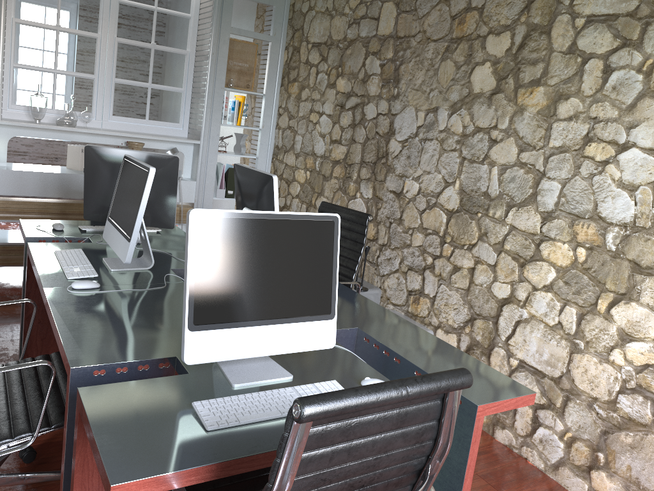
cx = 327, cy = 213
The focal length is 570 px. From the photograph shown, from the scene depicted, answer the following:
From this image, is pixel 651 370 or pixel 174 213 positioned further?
pixel 174 213

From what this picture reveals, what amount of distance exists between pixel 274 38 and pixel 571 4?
2889 mm

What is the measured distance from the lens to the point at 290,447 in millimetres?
975

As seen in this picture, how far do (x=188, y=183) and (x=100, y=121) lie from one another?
87 centimetres

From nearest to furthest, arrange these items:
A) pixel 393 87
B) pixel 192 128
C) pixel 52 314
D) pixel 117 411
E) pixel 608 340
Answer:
pixel 117 411, pixel 52 314, pixel 608 340, pixel 393 87, pixel 192 128

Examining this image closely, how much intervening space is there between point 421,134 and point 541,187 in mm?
944

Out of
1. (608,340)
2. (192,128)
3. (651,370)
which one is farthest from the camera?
(192,128)

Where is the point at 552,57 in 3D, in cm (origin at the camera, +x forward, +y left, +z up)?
(272, -108, 75)

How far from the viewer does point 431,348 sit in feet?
6.77

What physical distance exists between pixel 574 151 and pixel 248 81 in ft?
10.6

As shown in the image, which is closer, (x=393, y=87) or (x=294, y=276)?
(x=294, y=276)

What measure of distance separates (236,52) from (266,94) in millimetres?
445

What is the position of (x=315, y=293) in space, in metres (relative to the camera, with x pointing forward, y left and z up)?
(1.71, 0.04, -0.24)

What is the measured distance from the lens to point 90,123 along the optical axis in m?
4.65

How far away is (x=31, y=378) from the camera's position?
2012mm

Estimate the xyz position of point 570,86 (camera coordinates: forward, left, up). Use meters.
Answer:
(2.64, -1.13, 0.59)

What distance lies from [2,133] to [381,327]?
346 centimetres

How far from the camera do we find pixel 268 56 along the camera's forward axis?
5.01m

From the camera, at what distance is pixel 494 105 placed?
301cm

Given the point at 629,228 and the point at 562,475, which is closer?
the point at 629,228

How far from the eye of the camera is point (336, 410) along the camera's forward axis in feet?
3.20

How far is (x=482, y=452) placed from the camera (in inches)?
110

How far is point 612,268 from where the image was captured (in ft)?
8.01
